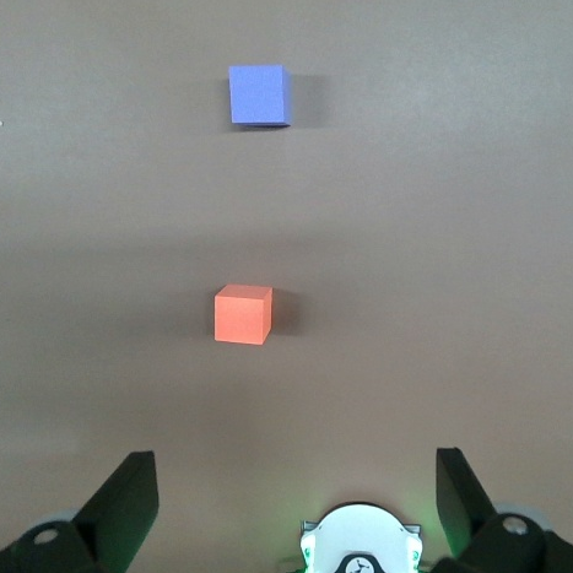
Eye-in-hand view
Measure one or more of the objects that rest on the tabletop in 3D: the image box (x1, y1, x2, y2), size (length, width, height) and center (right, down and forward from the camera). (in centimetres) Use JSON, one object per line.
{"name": "orange cube", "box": [215, 285, 272, 345], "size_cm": [6.8, 6.6, 6.1], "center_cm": [-5.1, 3.1, 63.6]}

